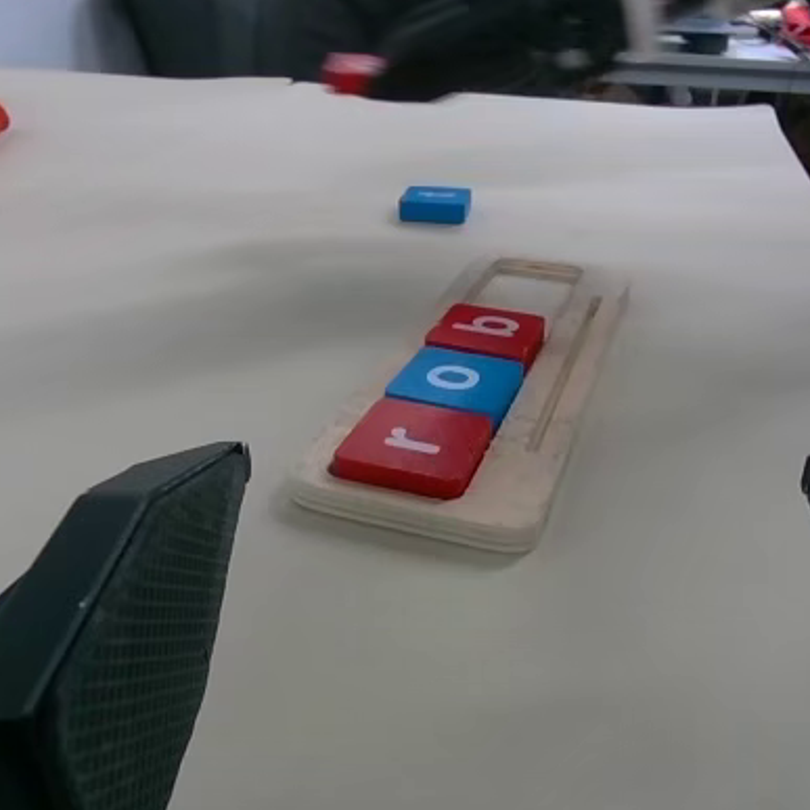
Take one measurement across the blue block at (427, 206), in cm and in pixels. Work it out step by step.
Physical size ≈ 3.5 cm
Endpoints: (398, 206), (469, 206)
Size in the image = 469 - 398 = 71 px
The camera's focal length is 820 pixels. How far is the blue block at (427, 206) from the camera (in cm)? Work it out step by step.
Distance from the camera = focal length × physical size / size in the image = 820 × 3.5 / 71 = 40.4 cm
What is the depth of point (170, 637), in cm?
7.6
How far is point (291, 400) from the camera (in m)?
0.244
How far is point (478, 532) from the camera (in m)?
0.187
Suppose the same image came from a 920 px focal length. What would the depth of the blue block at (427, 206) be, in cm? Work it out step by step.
Distance from the camera = focal length × physical size / size in the image = 920 × 3.5 / 71 = 45.4 cm
